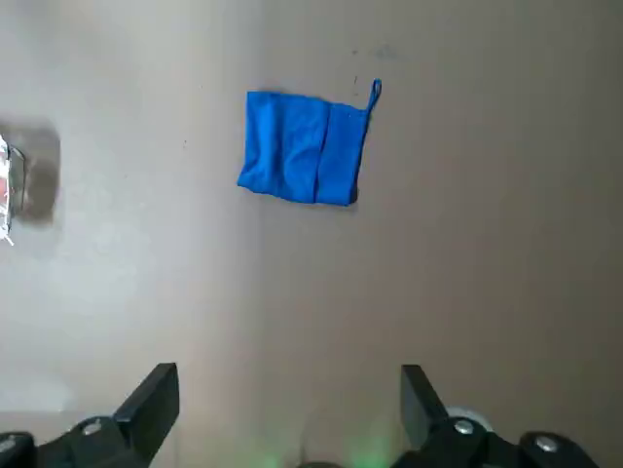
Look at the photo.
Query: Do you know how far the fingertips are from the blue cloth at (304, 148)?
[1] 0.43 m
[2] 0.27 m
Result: 1
